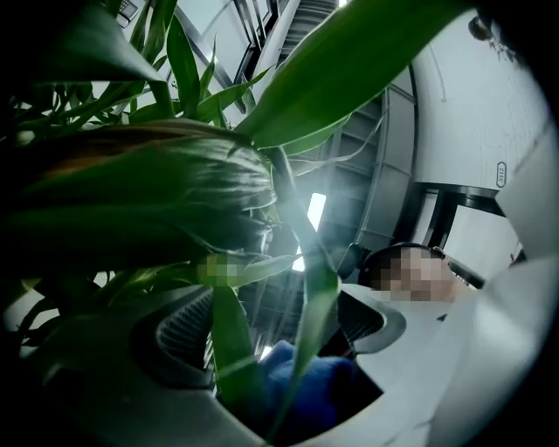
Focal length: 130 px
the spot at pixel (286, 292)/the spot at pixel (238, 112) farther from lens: the spot at pixel (286, 292)
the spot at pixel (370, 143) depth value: 1.78 m
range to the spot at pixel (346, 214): 2.14 m
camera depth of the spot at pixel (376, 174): 1.65 m
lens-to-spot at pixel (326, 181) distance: 1.96 m
